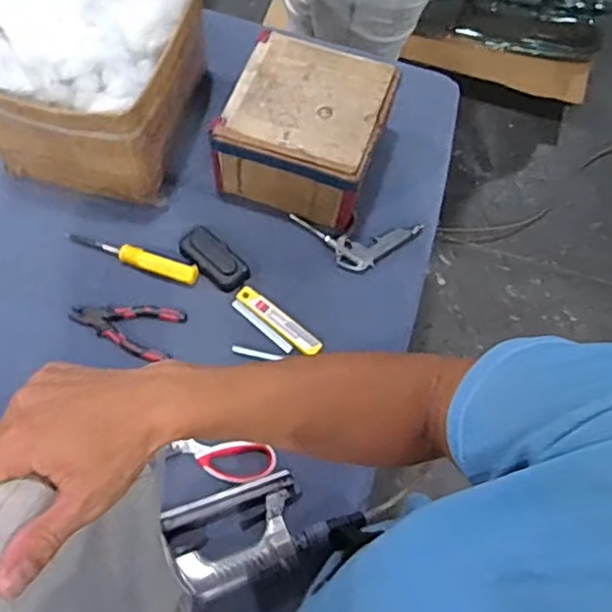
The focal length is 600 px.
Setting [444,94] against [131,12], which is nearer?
[131,12]

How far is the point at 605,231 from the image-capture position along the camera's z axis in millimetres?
1799

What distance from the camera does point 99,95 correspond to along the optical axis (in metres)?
0.743

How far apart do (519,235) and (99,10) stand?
4.758ft

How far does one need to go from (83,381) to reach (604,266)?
5.669ft

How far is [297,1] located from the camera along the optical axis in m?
1.390

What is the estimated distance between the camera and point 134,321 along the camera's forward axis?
2.621ft

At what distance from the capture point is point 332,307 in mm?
840

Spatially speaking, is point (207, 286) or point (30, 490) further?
point (207, 286)

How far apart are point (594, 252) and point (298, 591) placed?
57.44 inches

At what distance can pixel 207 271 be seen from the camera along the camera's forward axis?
2.726 ft

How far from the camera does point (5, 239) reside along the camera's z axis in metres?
0.820

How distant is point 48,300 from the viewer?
796 mm

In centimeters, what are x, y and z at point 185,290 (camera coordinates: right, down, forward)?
(-16.7, -2.2, 81.9)

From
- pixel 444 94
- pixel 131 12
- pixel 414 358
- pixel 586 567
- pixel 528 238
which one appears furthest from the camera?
pixel 528 238

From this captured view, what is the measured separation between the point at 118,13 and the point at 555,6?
1.698m

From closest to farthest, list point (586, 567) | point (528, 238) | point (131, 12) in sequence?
1. point (586, 567)
2. point (131, 12)
3. point (528, 238)

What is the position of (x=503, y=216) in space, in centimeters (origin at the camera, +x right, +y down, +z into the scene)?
(59.8, -27.5, 186.6)

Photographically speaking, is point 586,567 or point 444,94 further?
point 444,94

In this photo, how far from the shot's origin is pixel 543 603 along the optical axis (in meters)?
0.243

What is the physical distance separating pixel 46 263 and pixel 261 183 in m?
0.326

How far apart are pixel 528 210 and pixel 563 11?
2.213 ft

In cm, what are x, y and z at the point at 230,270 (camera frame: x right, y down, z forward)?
(-10.6, -5.1, 83.2)
